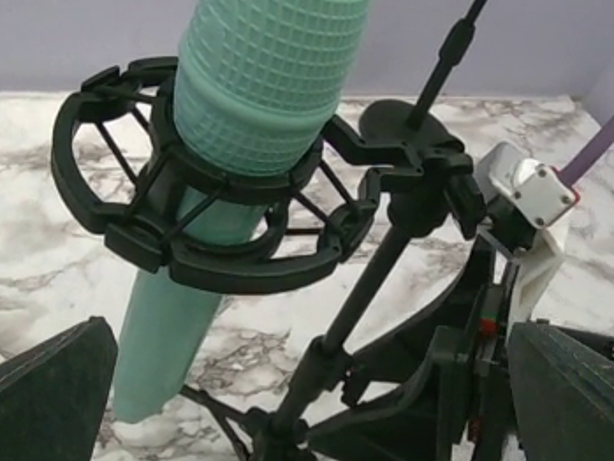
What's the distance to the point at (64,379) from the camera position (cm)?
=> 12.3
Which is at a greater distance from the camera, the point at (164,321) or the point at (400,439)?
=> point at (400,439)
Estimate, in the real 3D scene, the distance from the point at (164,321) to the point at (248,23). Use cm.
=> 13.8
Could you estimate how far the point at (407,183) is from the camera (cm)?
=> 27.3
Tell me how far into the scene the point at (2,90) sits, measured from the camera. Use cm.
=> 62.8
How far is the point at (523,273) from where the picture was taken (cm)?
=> 28.7
